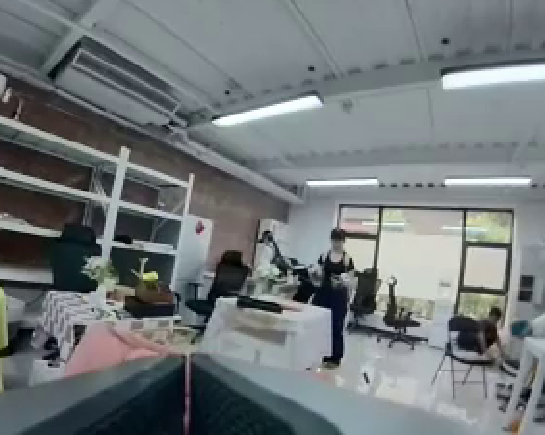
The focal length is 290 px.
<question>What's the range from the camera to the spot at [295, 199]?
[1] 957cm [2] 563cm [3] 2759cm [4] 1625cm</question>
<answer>2</answer>
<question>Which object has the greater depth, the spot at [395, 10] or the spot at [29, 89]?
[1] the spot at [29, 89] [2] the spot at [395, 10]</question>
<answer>1</answer>
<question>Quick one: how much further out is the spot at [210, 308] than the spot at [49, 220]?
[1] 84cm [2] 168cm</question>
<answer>1</answer>
